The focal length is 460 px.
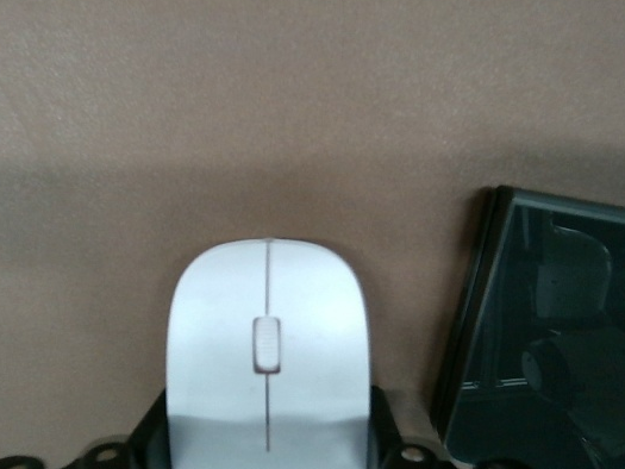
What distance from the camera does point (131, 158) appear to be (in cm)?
13.2

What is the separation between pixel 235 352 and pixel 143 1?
97 millimetres

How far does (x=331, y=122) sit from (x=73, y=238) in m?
0.08

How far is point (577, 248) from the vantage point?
0.12m

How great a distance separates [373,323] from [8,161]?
11.7 centimetres

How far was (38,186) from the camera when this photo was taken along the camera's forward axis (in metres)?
0.13

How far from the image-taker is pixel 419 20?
0.13m

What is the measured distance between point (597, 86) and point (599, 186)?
0.03 meters

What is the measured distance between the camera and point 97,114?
0.13 meters

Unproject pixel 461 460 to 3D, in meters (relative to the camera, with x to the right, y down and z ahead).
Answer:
(0.044, 0.066, 0.133)

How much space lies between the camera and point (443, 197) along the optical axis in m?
0.14

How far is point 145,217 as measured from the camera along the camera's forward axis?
13.5 cm

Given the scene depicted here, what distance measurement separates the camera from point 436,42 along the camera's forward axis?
0.13 m

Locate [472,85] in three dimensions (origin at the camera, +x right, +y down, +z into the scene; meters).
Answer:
(0.045, -0.042, 0.132)

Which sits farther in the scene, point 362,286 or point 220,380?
point 362,286

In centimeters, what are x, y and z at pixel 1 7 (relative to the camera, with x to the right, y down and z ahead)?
(-8.4, -6.1, 12.4)

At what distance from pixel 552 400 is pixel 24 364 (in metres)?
0.16

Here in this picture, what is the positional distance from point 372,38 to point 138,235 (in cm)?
8.7

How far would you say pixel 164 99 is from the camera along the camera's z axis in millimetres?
130
